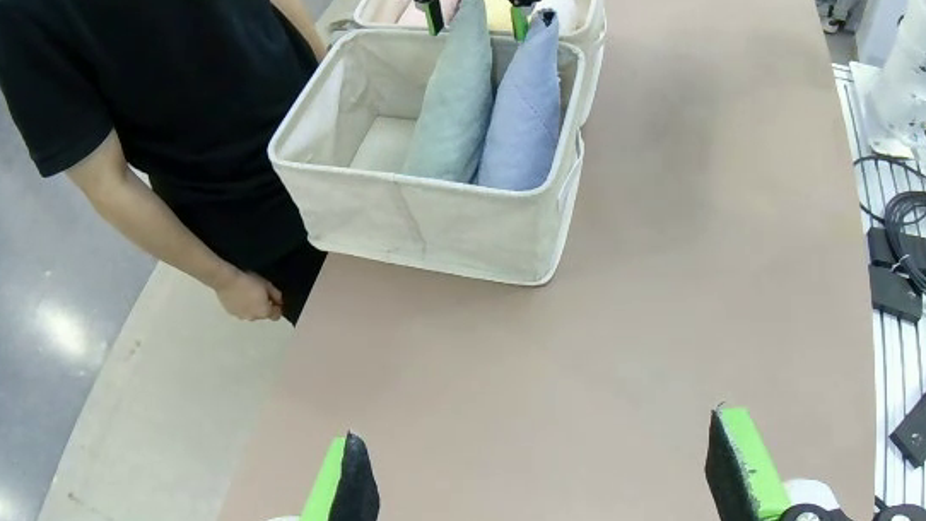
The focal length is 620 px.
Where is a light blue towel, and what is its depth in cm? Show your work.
Position in the image: (523, 134)
Edge pixels: (498, 94), (560, 108)
Size in pixels = √((560 - 498)² + (108 - 94)²) = 64 px
Actual size ≈ 6.4 cm
Distance from the camera = focal length · actual size / size in pixels = 620 · 6.4 / 64 = 62.0 cm
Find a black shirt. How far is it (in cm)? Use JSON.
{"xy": [128, 19], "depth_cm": 54.9}
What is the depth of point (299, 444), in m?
0.55
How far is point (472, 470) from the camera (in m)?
0.53
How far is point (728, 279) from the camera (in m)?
0.61
